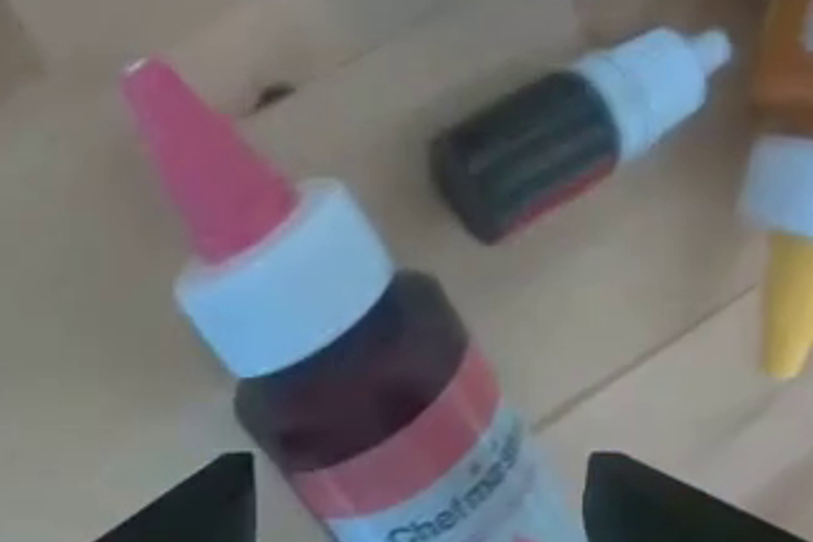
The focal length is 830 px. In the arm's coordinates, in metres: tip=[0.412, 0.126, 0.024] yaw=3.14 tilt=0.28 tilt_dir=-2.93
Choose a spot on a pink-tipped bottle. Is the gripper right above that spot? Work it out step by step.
Pink-tipped bottle: at (383, 424)
Going straight down, the gripper lands at: (420, 476)
Error right in the picture ~ -0.005 m
Error up in the picture ~ 0.008 m
Picture right, in the arm's axes = (cos(yaw), sin(yaw)) = (cos(3.14), sin(3.14)) = (-1.000, 0.002)
Picture up, in the arm's axes = (-sin(yaw), cos(yaw)) = (-0.002, -1.000)
Move = error right * picture right + error up * picture up = -0.005 * (-1.000, 0.002) + 0.008 * (-0.002, -1.000) = (0.005, -0.008) m
New position = tip + move = (0.412, 0.126) + (0.005, -0.008) = (0.417, 0.118) m
Distance to move = sqrt(0.005**2 + (-0.008)**2) = 0.009 m
Lined up (within 0.02 m)? 0.009 < 0.02, so yes
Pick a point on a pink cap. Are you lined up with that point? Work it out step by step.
Pink cap: at (231, 193)
Going straight down, the gripper lands at: (420, 476)
Error right in the picture ~ -0.023 m
Error up in the picture ~ 0.038 m
Picture right, in the arm's axes = (cos(yaw), sin(yaw)) = (cos(3.14), sin(3.14)) = (-1.000, 0.002)
Picture up, in the arm's axes = (-sin(yaw), cos(yaw)) = (-0.002, -1.000)
Move = error right * picture right + error up * picture up = -0.023 * (-1.000, 0.002) + 0.038 * (-0.002, -1.000) = (0.023, -0.038) m
New position = tip + move = (0.412, 0.126) + (0.023, -0.038) = (0.435, 0.088) m
Distance to move = sqrt(0.023**2 + (-0.038)**2) = 0.044 m
Lined up (within 0.02 m)? 0.044 >= 0.02, so no
